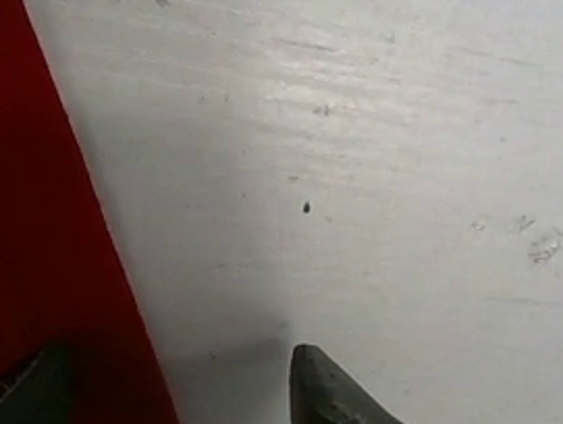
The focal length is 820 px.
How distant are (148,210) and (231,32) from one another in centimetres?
3.3

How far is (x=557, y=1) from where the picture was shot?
137mm

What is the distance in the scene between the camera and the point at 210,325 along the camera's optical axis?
0.493 feet

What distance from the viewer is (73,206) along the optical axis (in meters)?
0.134

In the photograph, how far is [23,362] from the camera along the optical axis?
0.423ft

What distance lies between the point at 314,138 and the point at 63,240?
0.150 ft

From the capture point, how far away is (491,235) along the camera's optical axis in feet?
0.507

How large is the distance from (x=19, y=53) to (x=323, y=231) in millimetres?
60

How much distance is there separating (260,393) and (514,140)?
67 mm

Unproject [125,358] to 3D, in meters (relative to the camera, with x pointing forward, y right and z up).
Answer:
(0.149, -0.029, -0.027)

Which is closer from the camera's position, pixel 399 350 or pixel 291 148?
pixel 291 148

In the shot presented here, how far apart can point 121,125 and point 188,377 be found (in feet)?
0.170

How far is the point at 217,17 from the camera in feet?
0.415

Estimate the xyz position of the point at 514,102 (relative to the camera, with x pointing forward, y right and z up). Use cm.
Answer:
(14.4, 3.9, 1.8)

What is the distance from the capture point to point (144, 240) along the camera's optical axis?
140mm

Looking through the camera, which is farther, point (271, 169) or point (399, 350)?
point (399, 350)

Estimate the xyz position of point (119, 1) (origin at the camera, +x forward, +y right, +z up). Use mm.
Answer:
(122, -24, 31)

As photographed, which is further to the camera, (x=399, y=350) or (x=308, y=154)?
(x=399, y=350)

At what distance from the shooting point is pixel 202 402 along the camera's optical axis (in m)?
0.158

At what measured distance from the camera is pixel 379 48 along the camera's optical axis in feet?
0.441

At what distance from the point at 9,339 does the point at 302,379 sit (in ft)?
0.175
